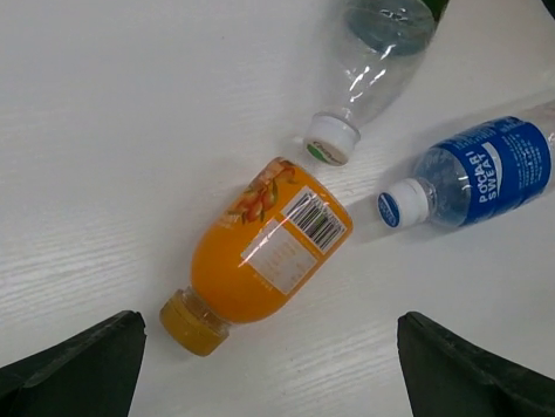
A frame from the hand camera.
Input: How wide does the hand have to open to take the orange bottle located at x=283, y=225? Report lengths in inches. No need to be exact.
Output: 2
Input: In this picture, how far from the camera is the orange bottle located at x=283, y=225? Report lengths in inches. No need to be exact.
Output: 9
